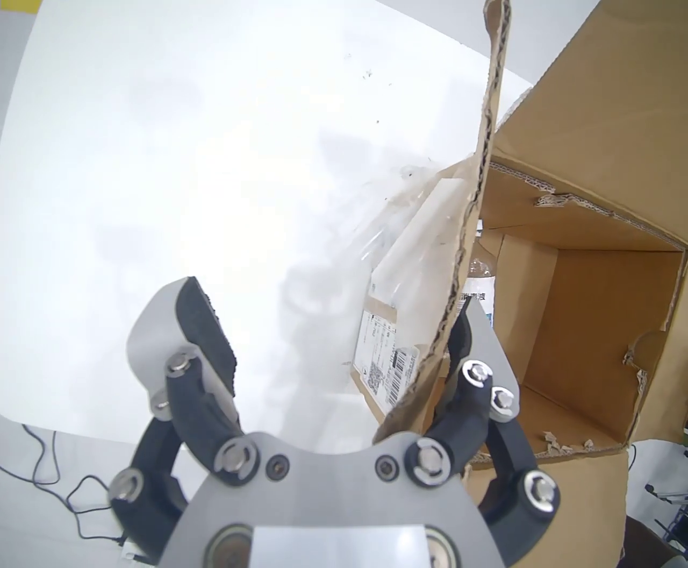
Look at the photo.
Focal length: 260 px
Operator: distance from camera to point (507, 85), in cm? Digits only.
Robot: 33.2
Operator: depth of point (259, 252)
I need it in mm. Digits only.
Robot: 299
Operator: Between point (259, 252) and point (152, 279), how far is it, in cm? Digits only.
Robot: 12.2
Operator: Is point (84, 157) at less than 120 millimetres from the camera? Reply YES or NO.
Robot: NO.
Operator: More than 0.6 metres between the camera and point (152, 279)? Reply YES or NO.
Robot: NO.
